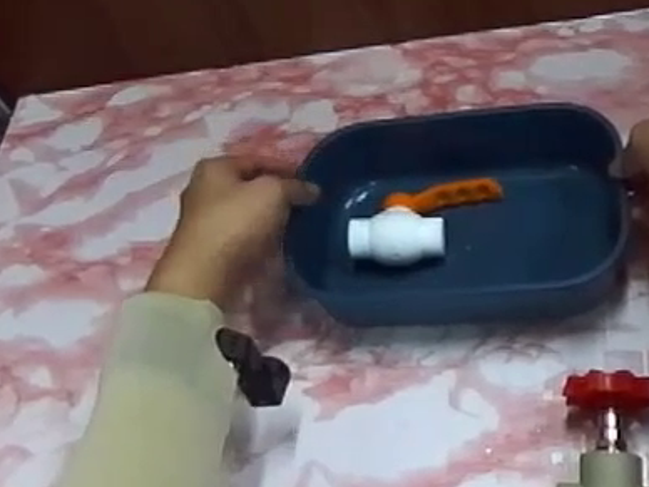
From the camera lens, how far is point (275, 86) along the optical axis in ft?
2.784

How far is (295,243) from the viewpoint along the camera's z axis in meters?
0.688

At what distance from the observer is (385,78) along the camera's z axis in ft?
2.660

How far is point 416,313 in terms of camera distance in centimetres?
64.9

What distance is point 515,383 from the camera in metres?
0.598

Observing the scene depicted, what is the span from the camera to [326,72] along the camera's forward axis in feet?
2.767

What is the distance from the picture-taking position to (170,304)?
529 millimetres

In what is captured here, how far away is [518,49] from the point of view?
2.564 ft

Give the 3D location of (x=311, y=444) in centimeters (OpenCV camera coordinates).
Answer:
(-0.8, 14.1, 62.1)

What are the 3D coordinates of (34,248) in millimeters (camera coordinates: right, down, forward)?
(-255, 4, 818)

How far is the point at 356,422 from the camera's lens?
620mm

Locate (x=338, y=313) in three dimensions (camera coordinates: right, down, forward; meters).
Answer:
(0.012, 0.053, 0.670)
